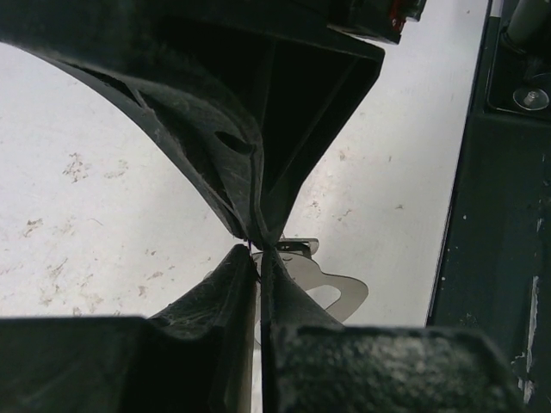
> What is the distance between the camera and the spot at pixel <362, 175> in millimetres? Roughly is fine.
335 millimetres
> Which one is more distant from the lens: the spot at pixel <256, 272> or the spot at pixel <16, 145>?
The spot at pixel <16, 145>
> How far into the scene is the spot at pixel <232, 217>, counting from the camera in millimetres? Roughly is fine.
125 millimetres
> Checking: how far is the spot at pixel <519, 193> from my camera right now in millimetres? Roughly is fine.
311 millimetres
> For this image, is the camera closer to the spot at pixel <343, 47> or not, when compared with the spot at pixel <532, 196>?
Yes
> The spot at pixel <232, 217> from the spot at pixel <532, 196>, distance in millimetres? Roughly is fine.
292 millimetres
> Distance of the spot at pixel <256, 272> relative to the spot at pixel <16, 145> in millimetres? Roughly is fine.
386 millimetres
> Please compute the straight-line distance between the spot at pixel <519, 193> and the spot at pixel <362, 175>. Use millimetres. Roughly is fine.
129 millimetres
